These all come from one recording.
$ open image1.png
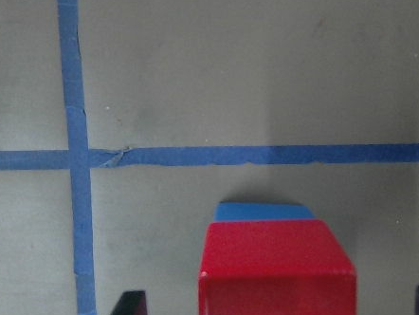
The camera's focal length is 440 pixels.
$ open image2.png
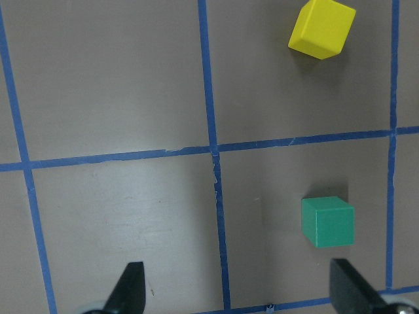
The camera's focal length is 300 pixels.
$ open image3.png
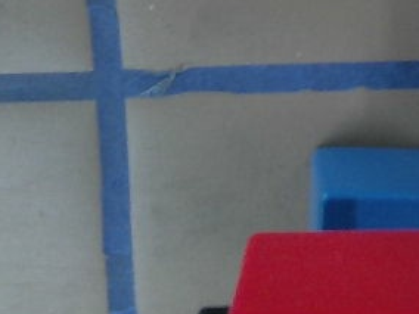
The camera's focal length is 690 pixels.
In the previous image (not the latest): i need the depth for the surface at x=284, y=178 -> 40.7 centimetres
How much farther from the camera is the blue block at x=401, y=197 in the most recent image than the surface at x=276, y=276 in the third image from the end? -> 5.2 centimetres
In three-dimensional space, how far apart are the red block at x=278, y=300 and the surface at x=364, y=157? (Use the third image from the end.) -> 11.1 centimetres
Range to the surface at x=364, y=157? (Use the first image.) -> 22.3 centimetres
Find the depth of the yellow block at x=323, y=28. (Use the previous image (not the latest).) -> 33.1 centimetres
